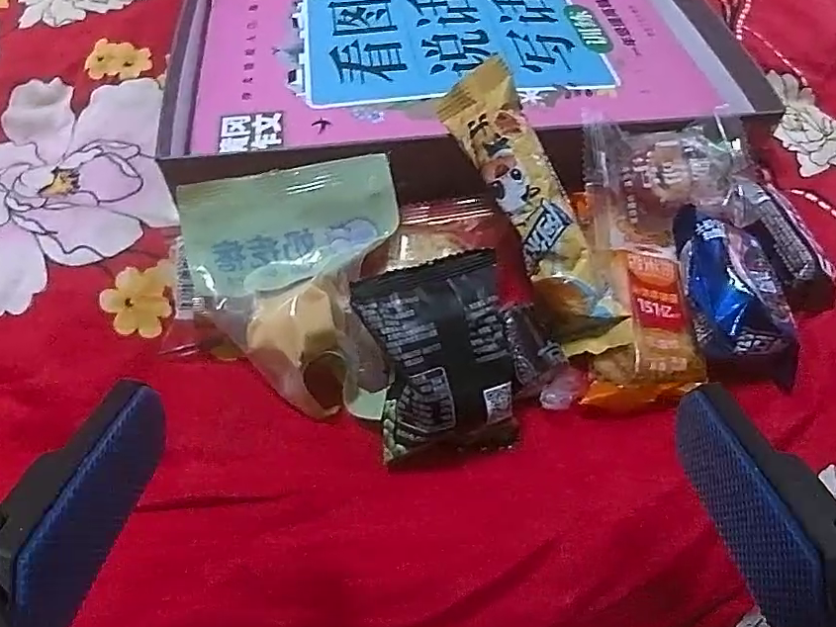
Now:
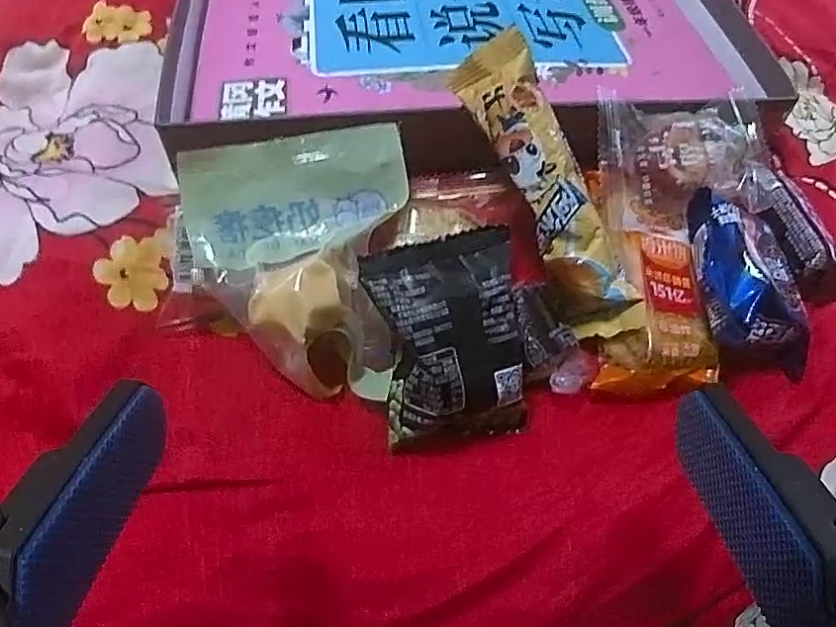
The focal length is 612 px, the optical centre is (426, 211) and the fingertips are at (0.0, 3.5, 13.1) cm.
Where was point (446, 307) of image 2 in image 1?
[434, 328]
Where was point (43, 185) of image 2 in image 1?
[50, 218]
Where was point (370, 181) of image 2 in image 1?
[362, 209]
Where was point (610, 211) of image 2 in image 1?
[597, 231]
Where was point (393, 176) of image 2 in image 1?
[383, 204]
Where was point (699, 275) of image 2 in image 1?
[686, 290]
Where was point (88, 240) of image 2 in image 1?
[94, 271]
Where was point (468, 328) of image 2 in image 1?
[456, 349]
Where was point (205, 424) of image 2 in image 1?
[208, 443]
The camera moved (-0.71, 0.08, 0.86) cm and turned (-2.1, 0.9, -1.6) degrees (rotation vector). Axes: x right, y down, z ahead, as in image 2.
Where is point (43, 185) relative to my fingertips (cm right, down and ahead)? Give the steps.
Match in image 1: (50, 218)
Lens distortion: too large to triangulate
Depth ≈ 21.6 cm
Right of the camera ≈ -15.7 cm
Down from the camera ≈ -1.1 cm
From the fingertips = (right, down, depth) − fingertips = (-15.7, -1.1, 21.6) − (0.0, 3.5, 13.1) = (-15.7, -4.6, 8.5) cm
Would closing now pinch that exact spot? no
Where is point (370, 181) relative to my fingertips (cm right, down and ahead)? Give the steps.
Match in image 1: (362, 209)
Lens distortion: small
Corrected for the turn = (362, 209) rotated by (2.1, -0.9, 1.6) degrees = (353, 185)
Parallax in x = 353 − 370 = -17 px
Pixels from centre = 353 − 426 = -73 px
Depth = (focal length × move right − pixels from centre × move ahead) ÷ parallax = (612 × (-0.71) − (-73) × 0.86) ÷ (-17) = (-434.52 − (-62.78)) ÷ (-17) = -371.74 ÷ (-17) = 21.9 cm
Right of the camera = (x − centre x) × depth ÷ focal length = (370 − 426) × 21.9 ÷ 612 = -2.0 cm
Down from the camera = (y − centre y) × depth ÷ focal length = (181 − 211) × 21.9 ÷ 612 = -1.1 cm
From the fingertips = (right, down, depth) − fingertips = (-2.0, -1.1, 21.9) − (0.0, 3.5, 13.1) = (-2.0, -4.6, 8.8) cm
Would closing now pinch that exact spot? no
